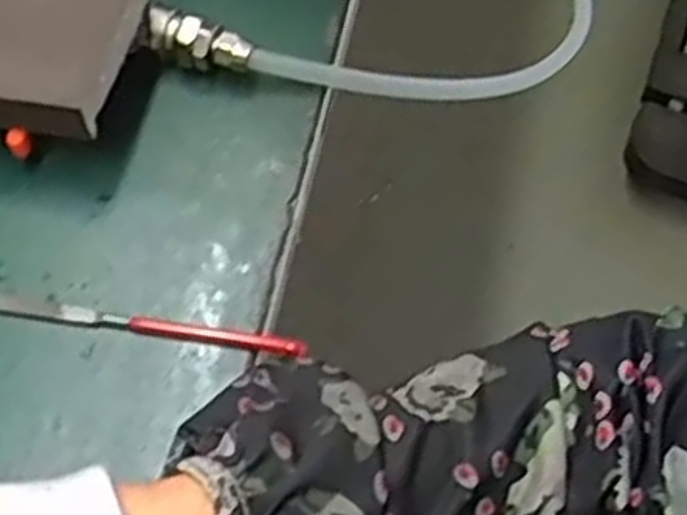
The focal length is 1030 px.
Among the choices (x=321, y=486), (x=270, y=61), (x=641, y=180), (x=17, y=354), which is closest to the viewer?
(x=321, y=486)

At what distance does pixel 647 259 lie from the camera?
1287 millimetres

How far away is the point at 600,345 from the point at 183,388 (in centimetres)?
14.6

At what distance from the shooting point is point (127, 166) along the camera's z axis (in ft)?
1.336

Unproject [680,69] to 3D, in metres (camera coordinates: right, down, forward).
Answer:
(0.419, -0.235, 1.273)

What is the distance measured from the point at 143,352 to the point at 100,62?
4.22 inches

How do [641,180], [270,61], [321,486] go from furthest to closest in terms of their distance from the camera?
[641,180]
[270,61]
[321,486]

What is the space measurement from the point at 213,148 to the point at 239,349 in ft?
0.286

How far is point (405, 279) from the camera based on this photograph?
1332mm

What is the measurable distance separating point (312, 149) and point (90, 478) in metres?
0.172

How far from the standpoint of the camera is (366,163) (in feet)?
4.112

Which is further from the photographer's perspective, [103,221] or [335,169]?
[335,169]

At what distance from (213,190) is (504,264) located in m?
0.942

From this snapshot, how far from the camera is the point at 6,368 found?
14.63 inches

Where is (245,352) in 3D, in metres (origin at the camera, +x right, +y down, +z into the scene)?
(-0.036, 0.035, 0.377)

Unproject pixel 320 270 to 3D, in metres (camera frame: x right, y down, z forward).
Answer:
(-0.030, 0.017, 1.329)

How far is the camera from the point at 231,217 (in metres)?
0.398

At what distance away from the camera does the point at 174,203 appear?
404 mm

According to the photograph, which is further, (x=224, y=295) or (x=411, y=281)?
(x=411, y=281)

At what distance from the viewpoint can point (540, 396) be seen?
337 millimetres

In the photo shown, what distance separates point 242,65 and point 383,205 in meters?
0.872

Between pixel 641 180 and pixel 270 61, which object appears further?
pixel 641 180

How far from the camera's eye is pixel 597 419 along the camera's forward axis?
0.334m
